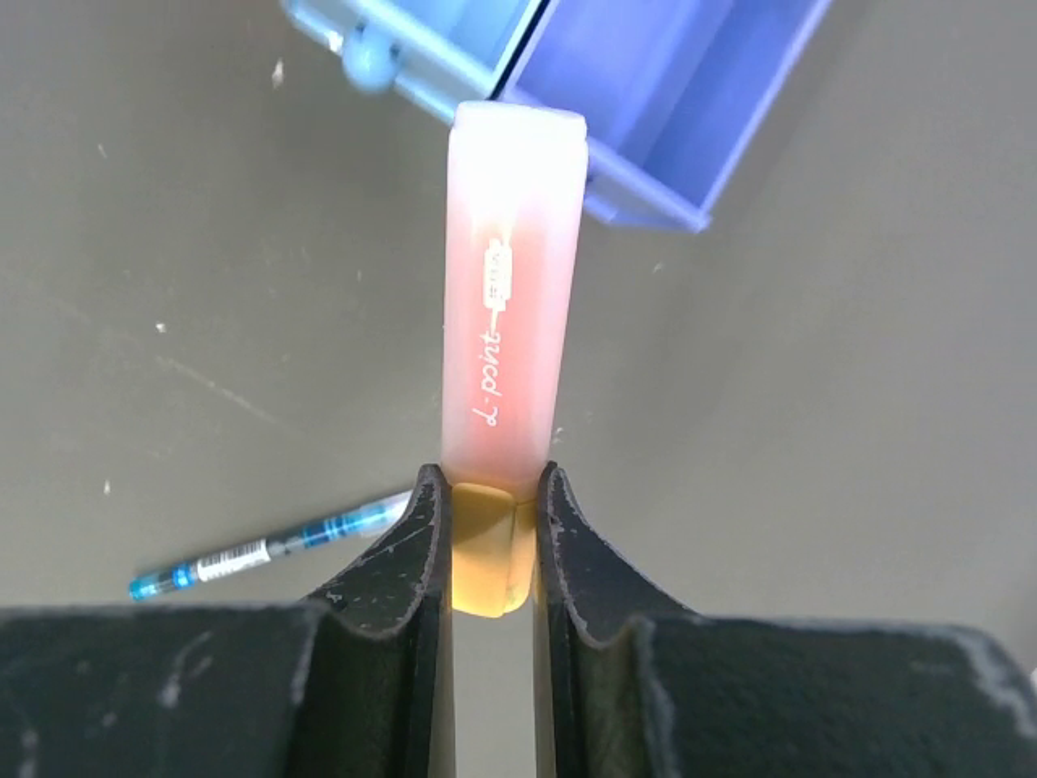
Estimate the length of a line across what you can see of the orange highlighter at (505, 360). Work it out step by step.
True span ≈ 2.2 cm
Edges: (444, 357), (559, 363)
Span in pixels = √((559 - 444)² + (363 - 357)²) = 115 px
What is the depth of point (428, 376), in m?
0.272
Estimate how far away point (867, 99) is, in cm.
27.6
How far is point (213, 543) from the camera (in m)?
0.273
